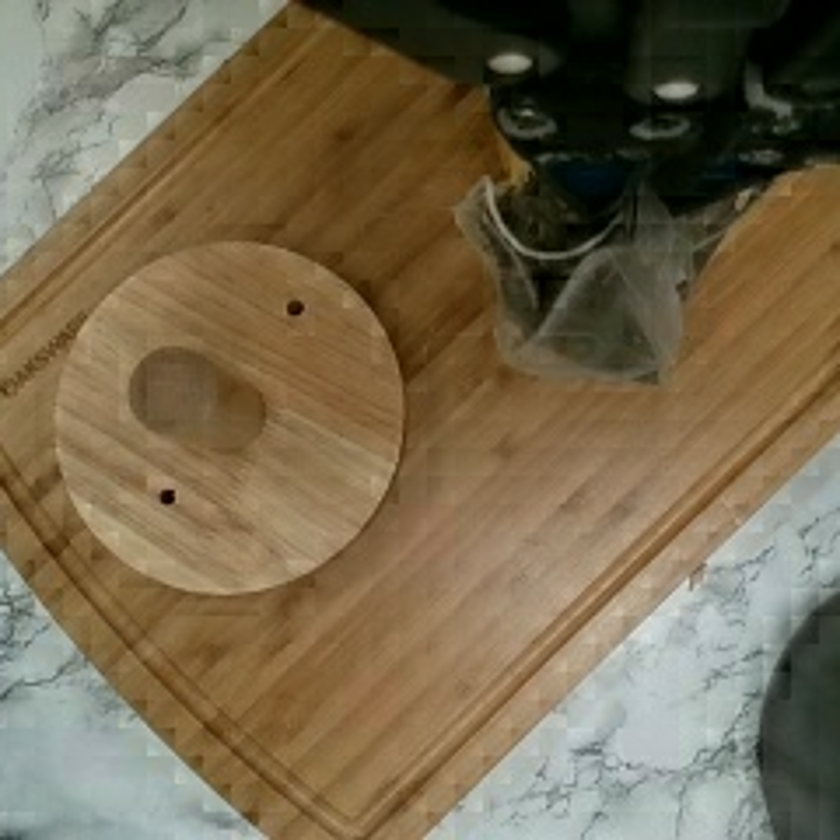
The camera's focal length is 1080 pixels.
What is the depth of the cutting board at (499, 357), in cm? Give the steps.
Actual span ≈ 29.5 cm
Edges: (225, 71), (700, 566)
Span in pixels = sqrt((700 - 225)^2 + (566 - 71)^2) = 686 px
Depth = focal length * actual span / span in pixels = 1080 * 29.5 / 686 = 46.4 cm
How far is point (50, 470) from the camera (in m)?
0.47
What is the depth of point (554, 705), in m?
0.43
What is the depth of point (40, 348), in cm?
47.2
